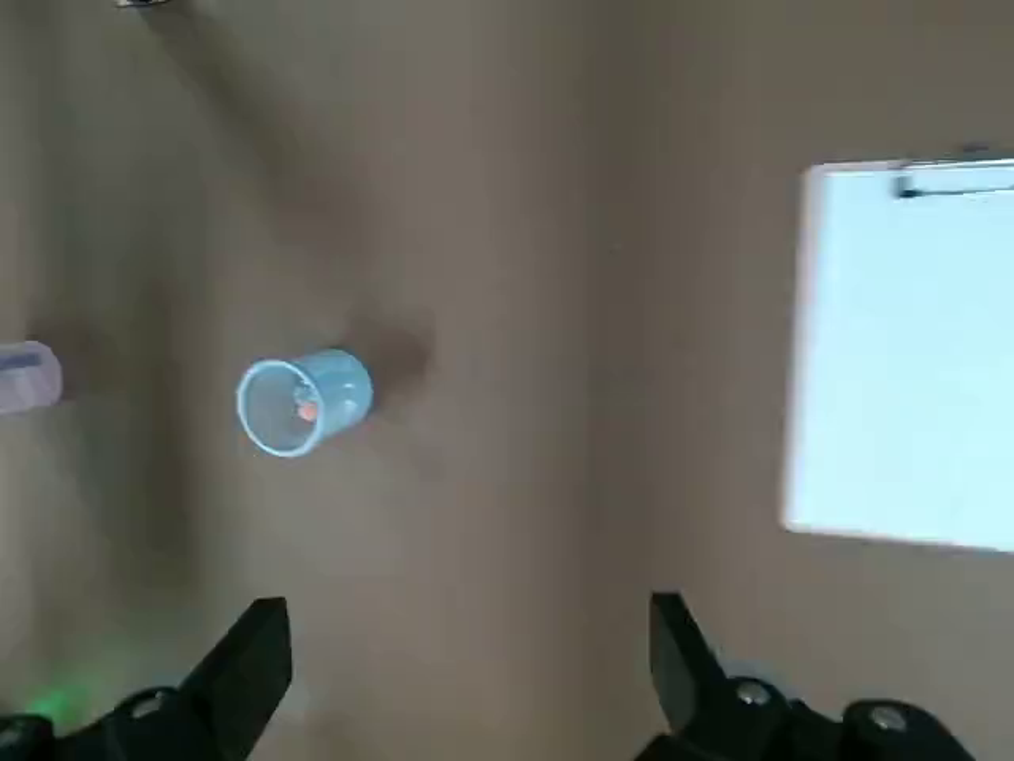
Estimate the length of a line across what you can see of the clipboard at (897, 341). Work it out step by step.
Actual size ≈ 31.1 cm
Edge pixels: (897, 160), (897, 541)
Size in the image = 541 − 160 = 381 px
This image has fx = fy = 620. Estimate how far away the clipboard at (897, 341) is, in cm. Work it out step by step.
Distance from the camera = focal length × actual size ÷ size in the image = 620 × 31.1 ÷ 381 = 50.6 cm
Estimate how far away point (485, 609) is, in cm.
64.3
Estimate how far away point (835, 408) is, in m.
0.512
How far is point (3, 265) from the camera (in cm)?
74.3
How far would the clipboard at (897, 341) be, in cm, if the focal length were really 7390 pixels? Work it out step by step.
Distance from the camera = focal length × actual size ÷ size in the image = 7390 × 31.1 ÷ 381 = 603.2 cm
